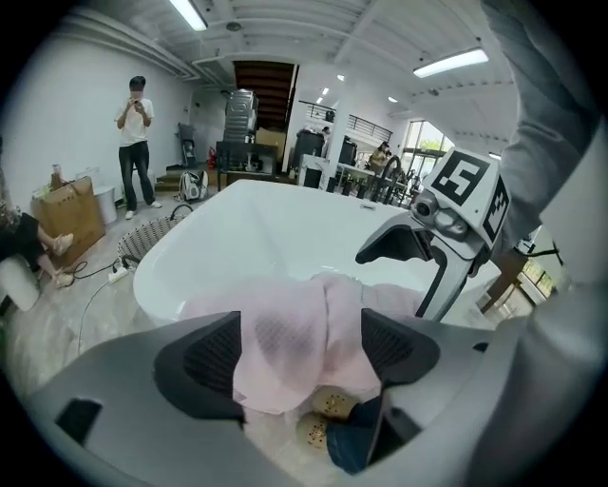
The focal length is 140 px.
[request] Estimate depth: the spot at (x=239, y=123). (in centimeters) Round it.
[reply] 221 cm.
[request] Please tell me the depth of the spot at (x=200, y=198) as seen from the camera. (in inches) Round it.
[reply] 69 in.
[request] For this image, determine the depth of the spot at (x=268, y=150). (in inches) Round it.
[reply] 81 in.
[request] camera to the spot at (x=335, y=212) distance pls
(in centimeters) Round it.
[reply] 77 cm.
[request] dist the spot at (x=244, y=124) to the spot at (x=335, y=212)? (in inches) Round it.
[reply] 116 in.
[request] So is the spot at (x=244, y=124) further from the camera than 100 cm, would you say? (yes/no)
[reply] Yes.
